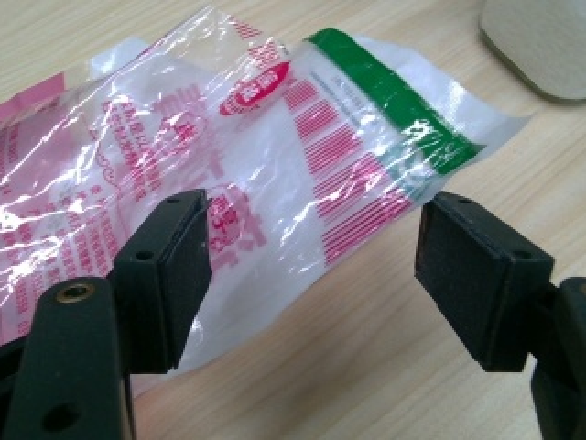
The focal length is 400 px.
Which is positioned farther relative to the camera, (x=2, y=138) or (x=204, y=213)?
(x=2, y=138)

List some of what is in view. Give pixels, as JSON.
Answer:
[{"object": "crinkly pink-and-clear plastic bag", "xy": [204, 175]}]

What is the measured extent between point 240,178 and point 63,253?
0.063 metres

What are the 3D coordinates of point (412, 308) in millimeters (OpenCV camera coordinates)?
(42, 31, 139)

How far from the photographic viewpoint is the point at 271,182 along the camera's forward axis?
12.2 centimetres

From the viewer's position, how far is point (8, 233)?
0.130m

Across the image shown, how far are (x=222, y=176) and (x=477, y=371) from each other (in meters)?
0.103

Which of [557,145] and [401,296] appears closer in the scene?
[401,296]

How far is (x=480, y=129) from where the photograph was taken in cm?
11.7

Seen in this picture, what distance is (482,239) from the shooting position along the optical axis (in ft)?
0.261

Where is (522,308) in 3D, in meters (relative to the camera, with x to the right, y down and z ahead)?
(0.043, 0.017, 0.074)

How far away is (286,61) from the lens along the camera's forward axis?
0.144 metres

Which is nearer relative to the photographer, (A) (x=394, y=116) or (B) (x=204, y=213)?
(B) (x=204, y=213)

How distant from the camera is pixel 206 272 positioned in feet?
0.315

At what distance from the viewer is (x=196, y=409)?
12.8 centimetres

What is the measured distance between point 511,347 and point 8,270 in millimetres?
143

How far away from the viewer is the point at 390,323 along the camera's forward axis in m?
0.137
